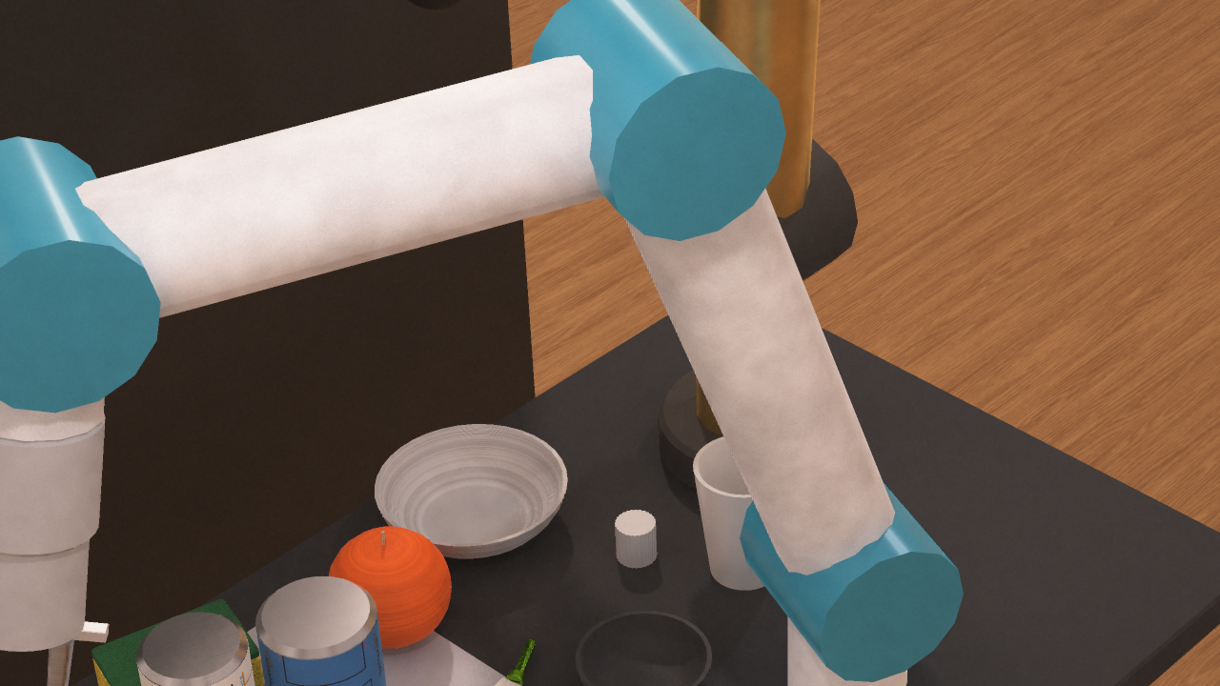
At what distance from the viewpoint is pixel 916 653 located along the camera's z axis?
1.434 metres

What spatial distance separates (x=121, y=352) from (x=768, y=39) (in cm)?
56.8

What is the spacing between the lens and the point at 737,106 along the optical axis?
1.172 metres

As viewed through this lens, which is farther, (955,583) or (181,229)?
(955,583)

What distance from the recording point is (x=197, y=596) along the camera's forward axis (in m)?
2.090

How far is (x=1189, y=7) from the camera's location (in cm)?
377.9

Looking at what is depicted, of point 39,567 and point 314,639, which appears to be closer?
point 39,567

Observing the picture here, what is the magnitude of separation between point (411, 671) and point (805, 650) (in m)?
0.316

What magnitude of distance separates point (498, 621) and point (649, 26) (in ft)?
2.004

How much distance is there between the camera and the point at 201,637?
4.942 ft

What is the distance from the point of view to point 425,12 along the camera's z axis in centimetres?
200.8

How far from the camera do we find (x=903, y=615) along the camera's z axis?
1412 mm

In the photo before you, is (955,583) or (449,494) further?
(449,494)

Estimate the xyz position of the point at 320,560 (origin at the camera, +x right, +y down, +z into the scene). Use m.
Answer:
(-0.200, 0.150, 1.748)

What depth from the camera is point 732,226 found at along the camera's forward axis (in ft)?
4.036

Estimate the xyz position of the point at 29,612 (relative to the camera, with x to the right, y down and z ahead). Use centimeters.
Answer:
(-27.8, 12.9, 121.2)

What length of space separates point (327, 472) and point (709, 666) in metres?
0.623
